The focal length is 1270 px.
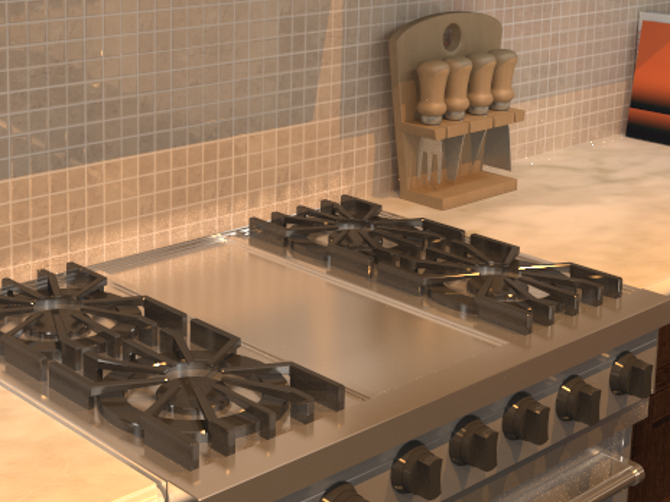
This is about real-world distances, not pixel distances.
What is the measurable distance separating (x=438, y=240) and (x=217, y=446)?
77 centimetres

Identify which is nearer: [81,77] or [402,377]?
[402,377]

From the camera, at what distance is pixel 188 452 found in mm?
1408

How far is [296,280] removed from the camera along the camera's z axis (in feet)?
6.53

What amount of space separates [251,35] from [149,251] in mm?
404

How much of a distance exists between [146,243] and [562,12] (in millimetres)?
1160

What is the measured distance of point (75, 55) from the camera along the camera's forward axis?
74.5 inches

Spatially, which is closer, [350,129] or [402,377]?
[402,377]

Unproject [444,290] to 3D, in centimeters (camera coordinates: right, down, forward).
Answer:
(16, 6, 193)

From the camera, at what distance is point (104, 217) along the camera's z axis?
2.01 metres

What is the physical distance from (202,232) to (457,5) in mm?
731

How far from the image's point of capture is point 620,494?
2.08m

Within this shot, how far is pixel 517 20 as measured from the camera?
104 inches

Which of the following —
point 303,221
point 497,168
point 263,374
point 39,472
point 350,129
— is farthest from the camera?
point 497,168

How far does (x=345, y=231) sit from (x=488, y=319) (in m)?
0.36

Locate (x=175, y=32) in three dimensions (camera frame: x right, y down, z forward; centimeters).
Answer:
(-26, -35, 202)

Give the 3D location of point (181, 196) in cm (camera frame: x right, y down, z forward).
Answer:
(-25, -9, 211)

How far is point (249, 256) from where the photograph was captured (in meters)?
2.10

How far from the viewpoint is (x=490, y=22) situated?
2485mm

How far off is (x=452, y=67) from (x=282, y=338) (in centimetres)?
79

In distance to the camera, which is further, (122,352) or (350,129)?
(350,129)

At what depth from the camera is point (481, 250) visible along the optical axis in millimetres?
2130

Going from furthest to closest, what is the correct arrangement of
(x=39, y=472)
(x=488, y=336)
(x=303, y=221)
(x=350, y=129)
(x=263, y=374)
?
(x=350, y=129) > (x=303, y=221) > (x=488, y=336) > (x=263, y=374) > (x=39, y=472)
